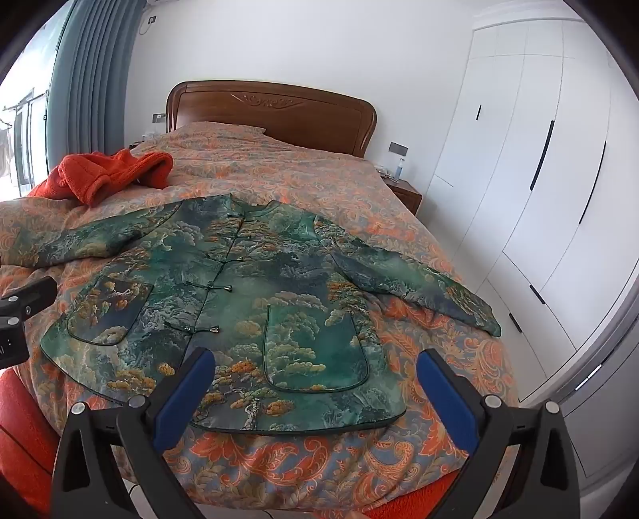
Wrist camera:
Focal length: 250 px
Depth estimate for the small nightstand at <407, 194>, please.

Approximately 185.7 centimeters.

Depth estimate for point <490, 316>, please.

Approximately 47.0 centimeters.

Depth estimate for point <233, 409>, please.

Approximately 24.8 centimeters.

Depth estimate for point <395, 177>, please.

Approximately 201.7 centimeters.

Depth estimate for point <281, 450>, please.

Approximately 24.4 centimeters.

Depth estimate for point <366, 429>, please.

Approximately 27.3 centimeters.

